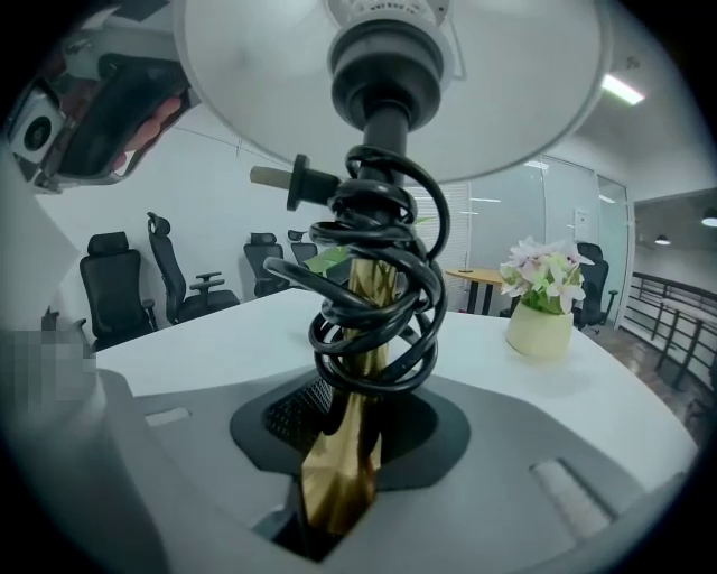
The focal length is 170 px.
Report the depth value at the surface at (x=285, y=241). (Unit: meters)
Maybe 2.237 meters.
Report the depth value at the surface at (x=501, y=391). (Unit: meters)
Maybe 0.143 meters.
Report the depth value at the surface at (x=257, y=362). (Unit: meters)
Maybe 0.202 meters.
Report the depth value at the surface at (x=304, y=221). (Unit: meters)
Maybe 2.518 meters.
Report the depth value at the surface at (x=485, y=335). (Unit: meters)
Maybe 0.272 meters.
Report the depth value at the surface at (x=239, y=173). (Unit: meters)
Maybe 1.481 meters.
